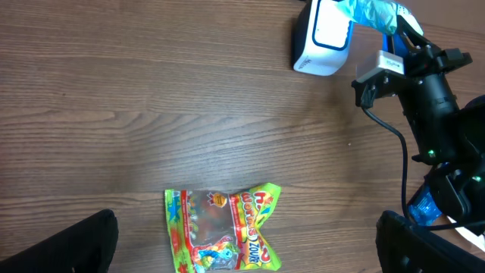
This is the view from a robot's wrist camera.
From the jaws, how far left or right is the packet at (x=216, y=219)? A rough figure will do. Tell me briefly. Answer: My estimate is 0.04 meters to the left.
By how much should the gripper move forward to bring its tips level with the packet at (x=216, y=219)? A rough figure will do. Tell me briefly. Answer: Approximately 0.20 meters.
